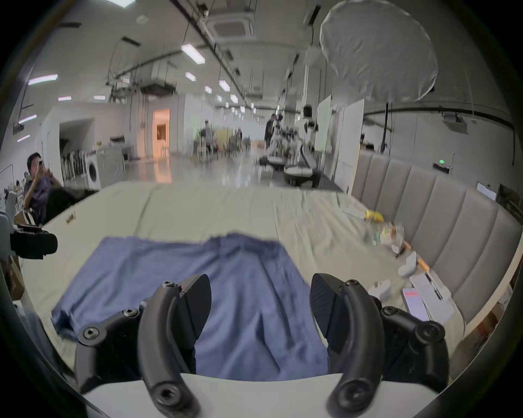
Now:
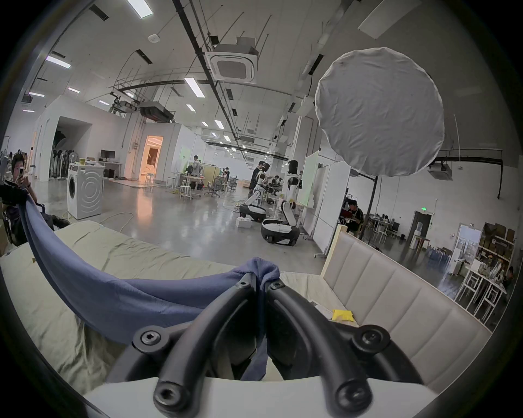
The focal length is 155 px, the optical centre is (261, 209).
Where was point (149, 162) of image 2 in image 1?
[159, 138]
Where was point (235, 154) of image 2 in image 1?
[244, 115]
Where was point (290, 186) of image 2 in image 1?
[307, 129]
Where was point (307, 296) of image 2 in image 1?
[339, 206]
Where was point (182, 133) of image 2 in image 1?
[188, 102]
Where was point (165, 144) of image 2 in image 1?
[173, 116]
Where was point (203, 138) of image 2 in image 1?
[210, 103]
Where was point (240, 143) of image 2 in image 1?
[249, 101]
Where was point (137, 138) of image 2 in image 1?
[144, 118]
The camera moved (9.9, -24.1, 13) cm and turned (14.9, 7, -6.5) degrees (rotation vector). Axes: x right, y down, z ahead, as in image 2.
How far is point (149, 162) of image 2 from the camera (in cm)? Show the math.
Match in image 1: (159, 138)
Lens distortion: too large to triangulate
Depth ≈ 593.6 cm
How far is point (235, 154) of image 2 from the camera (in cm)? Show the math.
Match in image 1: (244, 115)
Lens distortion: too large to triangulate
Depth ≈ 701.0 cm
